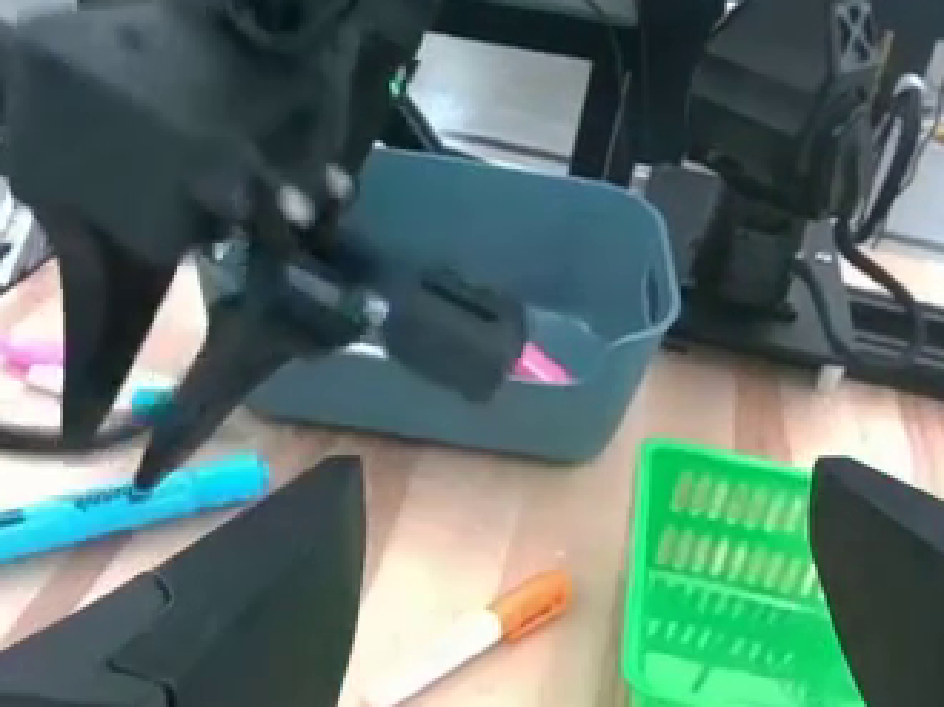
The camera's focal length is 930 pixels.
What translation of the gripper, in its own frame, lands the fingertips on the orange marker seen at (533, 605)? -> Right 0.1 centimetres / down 15.2 centimetres / forward 17.7 centimetres
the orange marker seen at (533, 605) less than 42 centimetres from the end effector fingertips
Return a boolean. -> True
